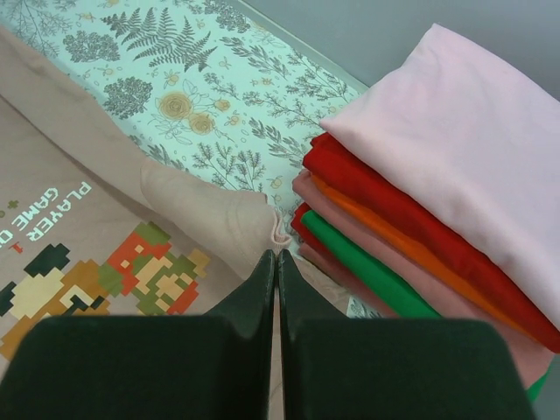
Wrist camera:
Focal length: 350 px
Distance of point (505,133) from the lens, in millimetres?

approx. 274 millimetres

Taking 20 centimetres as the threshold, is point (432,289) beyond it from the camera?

yes

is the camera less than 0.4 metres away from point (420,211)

yes

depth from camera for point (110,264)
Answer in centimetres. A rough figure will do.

approx. 35 centimetres

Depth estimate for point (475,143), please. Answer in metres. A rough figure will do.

approx. 0.26 metres

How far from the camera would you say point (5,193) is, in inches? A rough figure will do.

approx. 14 inches

